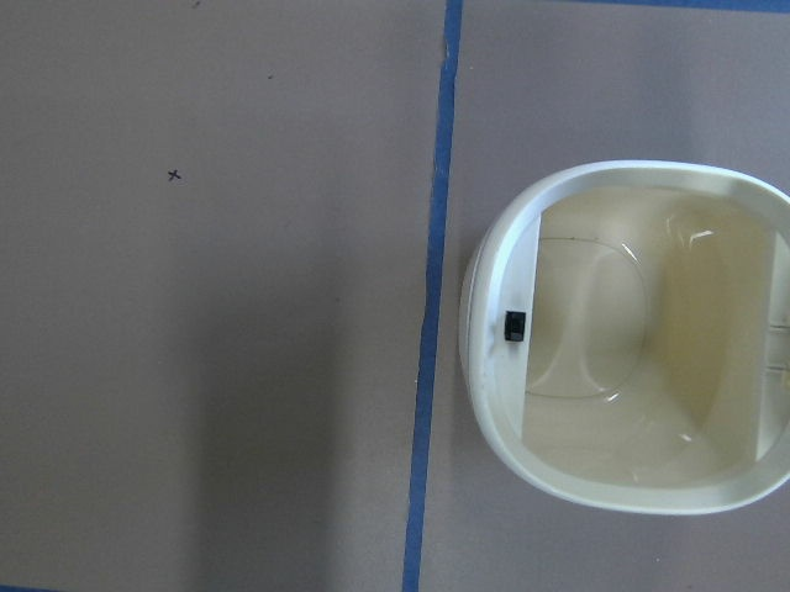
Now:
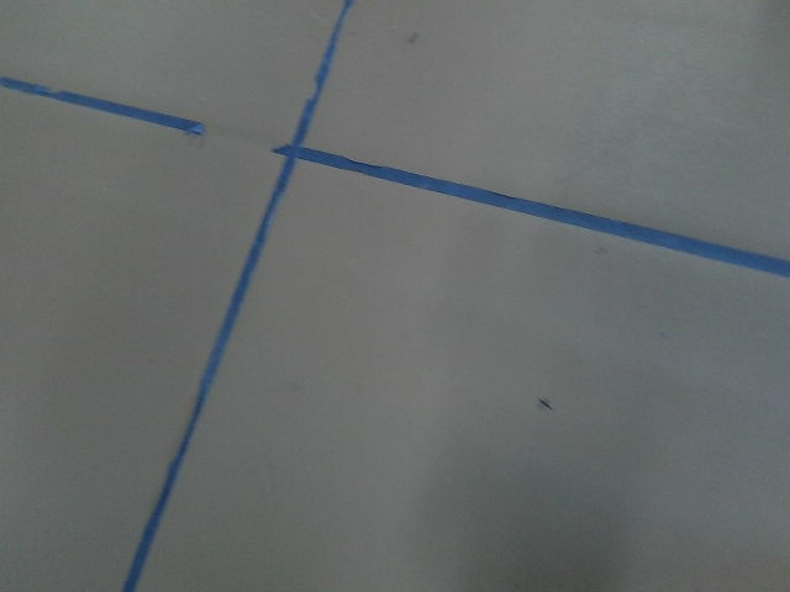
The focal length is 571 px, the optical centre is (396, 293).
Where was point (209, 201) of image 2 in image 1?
out of view
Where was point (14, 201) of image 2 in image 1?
out of view
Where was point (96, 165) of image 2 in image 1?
out of view
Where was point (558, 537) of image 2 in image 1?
[217, 297]
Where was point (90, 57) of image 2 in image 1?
out of view
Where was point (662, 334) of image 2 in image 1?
[270, 78]
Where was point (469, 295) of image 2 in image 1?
[75, 84]
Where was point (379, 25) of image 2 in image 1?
out of view
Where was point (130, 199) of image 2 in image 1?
out of view
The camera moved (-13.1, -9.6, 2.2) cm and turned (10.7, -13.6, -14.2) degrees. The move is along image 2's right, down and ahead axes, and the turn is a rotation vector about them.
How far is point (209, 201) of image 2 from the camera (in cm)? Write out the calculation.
Match in image 1: out of view, so can't triangulate
Depth: about 46.3 cm
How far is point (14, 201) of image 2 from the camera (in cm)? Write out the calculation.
Match in image 1: out of view, so can't triangulate
Depth: about 51.6 cm
